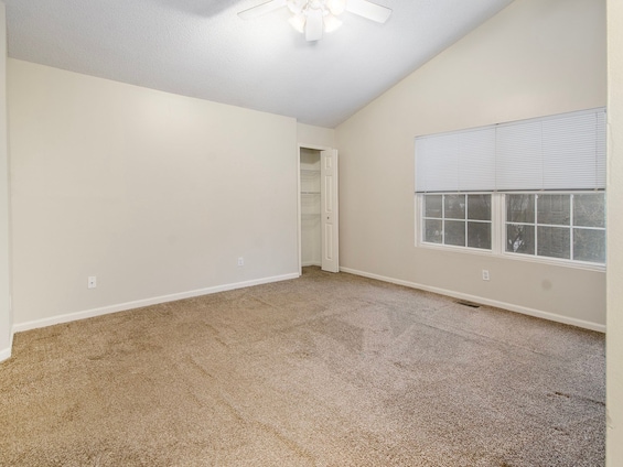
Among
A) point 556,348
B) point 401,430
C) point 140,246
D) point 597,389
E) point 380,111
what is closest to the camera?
point 401,430

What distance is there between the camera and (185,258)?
14.1 ft

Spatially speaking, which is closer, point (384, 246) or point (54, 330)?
point (54, 330)

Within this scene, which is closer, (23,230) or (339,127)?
(23,230)

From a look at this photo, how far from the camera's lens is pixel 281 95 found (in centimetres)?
459

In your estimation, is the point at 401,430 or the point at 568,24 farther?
the point at 568,24

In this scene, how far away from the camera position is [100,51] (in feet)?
10.7

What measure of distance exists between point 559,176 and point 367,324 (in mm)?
2406

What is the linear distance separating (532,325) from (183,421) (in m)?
3.19

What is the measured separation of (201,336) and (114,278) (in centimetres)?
141

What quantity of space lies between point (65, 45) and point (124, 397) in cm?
305

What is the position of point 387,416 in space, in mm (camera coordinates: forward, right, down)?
(1933, 429, 1033)

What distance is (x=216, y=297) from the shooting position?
14.2 ft

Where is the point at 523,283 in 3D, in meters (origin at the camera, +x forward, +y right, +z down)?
(3.69, 2.28, 0.54)

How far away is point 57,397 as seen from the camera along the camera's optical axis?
7.11ft

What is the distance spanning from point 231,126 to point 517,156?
350 cm

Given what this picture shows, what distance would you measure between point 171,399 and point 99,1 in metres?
3.03

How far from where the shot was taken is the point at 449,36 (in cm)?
395

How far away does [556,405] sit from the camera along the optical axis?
6.66ft

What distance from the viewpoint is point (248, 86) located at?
14.0 feet

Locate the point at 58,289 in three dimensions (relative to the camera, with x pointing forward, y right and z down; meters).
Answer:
(3.45, -2.51, 0.55)

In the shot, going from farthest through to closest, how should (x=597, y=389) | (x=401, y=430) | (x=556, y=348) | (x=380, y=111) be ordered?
(x=380, y=111)
(x=556, y=348)
(x=597, y=389)
(x=401, y=430)

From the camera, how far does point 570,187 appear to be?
332 centimetres
